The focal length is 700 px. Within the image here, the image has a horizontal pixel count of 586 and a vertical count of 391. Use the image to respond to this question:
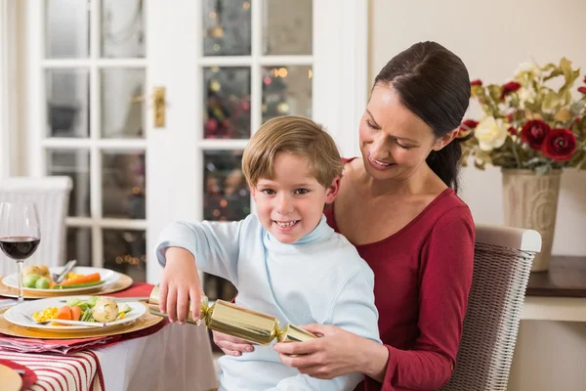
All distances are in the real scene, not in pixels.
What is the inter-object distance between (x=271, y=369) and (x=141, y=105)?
2.35m

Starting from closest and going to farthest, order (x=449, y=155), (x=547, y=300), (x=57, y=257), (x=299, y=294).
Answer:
(x=299, y=294)
(x=449, y=155)
(x=547, y=300)
(x=57, y=257)

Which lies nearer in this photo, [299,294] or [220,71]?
[299,294]

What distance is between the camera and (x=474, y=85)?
2.36 metres

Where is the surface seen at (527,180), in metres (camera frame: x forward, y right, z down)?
(2.32, 0.78, -0.05)

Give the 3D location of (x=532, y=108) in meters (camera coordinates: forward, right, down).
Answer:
(2.28, 0.78, -0.28)

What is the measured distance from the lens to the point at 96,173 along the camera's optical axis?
11.1 feet

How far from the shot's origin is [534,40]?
2686 mm

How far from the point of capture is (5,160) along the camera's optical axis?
3377 millimetres

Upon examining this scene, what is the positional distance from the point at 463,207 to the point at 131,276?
235cm

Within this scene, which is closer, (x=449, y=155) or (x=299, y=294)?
(x=299, y=294)

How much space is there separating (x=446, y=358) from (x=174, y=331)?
58 centimetres

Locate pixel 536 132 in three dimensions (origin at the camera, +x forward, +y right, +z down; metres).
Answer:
(2.19, 0.76, -0.20)

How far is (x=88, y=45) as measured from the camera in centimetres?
338

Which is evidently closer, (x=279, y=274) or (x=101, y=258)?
(x=279, y=274)

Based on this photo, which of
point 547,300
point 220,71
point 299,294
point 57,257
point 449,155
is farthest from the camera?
point 220,71

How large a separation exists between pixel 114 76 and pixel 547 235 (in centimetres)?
211

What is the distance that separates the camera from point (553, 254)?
2.70m

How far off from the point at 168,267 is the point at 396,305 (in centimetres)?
47

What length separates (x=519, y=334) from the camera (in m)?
2.68

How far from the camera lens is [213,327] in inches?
39.7

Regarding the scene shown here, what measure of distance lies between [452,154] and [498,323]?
15.2 inches

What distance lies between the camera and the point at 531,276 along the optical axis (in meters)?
2.31
